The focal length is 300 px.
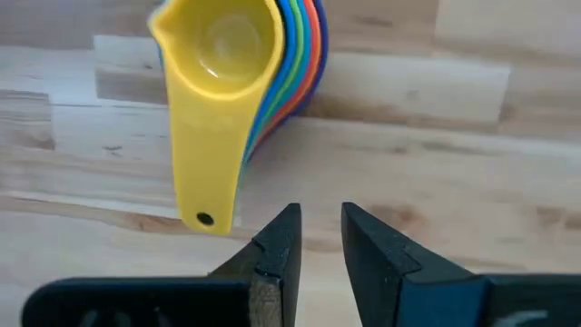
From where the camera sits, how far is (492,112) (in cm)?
18.7

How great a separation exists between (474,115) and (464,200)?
5.8 centimetres

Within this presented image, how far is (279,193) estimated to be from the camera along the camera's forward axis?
0.217m

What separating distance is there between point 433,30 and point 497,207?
0.412 feet

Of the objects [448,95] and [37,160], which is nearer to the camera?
[448,95]

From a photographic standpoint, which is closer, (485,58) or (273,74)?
(273,74)

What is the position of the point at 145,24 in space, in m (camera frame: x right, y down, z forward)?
(-0.103, -0.095, 0.200)

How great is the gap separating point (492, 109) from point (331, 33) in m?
0.114

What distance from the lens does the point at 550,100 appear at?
18.2cm

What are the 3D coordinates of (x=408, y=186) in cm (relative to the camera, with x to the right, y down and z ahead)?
(7.8, 1.6, 20.5)

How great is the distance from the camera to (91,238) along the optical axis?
0.246m

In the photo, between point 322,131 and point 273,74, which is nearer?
point 273,74

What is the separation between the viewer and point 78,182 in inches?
9.25

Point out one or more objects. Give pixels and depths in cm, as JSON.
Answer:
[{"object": "measuring cups", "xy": [238, 54], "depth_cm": 13.9}]

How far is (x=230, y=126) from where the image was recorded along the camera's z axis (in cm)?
13.5

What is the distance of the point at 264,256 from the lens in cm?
6.5

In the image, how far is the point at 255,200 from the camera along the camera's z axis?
0.220 meters

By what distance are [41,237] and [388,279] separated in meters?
0.307
